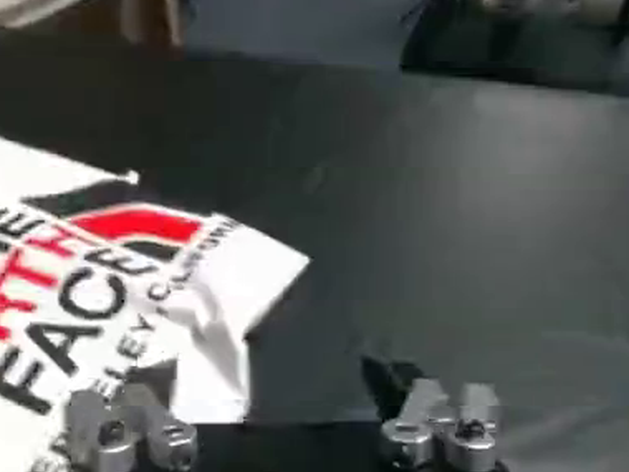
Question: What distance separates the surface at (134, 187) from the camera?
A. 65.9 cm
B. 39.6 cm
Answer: B

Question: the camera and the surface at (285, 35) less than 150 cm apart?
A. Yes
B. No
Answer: B

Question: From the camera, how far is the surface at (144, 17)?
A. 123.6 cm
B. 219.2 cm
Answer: A

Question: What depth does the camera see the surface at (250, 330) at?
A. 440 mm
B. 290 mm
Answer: B

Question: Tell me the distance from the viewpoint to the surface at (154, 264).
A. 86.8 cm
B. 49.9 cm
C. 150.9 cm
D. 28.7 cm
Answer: D

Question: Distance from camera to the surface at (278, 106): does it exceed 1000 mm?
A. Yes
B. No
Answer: B

